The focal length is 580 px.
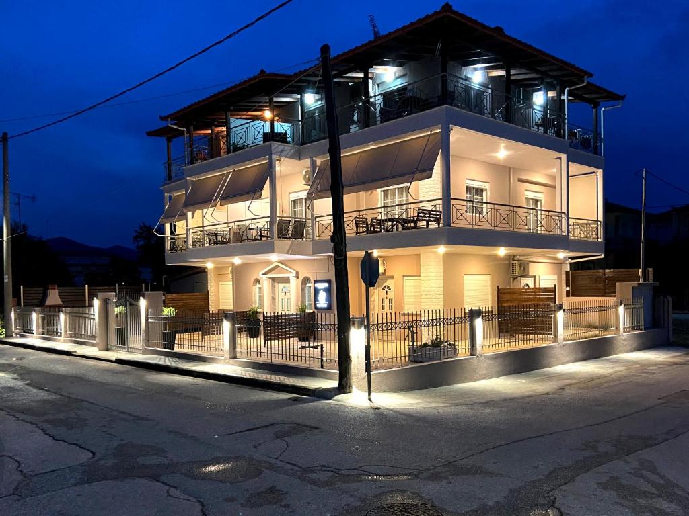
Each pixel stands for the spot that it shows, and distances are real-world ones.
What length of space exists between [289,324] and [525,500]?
29.5 feet

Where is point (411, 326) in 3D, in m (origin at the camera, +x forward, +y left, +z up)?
(12.67, -1.46, -1.49)

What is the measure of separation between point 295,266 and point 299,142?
487 cm

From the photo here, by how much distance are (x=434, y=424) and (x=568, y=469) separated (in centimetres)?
274

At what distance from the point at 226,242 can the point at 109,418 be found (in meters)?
14.4

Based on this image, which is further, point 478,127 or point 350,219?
point 350,219

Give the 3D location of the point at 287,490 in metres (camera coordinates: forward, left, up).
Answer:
(6.01, 0.59, -2.41)

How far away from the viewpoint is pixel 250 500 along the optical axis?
5723 mm

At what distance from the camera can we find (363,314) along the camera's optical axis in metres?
20.6

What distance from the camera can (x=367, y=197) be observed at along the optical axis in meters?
20.4

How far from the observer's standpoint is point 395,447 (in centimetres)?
776

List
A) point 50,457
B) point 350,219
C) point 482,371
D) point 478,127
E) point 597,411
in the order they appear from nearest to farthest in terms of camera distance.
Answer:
point 50,457
point 597,411
point 482,371
point 478,127
point 350,219

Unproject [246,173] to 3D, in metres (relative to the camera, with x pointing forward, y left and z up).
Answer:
(22.12, 3.74, 3.25)

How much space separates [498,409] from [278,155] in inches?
520

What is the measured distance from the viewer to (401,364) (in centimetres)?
1287

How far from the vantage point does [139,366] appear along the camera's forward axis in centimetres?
1634

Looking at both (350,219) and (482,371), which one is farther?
(350,219)

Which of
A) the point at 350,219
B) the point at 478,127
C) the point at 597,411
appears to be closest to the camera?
the point at 597,411

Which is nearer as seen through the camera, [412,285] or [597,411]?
[597,411]

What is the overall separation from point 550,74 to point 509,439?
52.3ft

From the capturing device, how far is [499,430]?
8.88m

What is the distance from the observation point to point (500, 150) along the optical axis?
19.2 m

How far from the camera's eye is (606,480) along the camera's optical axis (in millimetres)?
6391
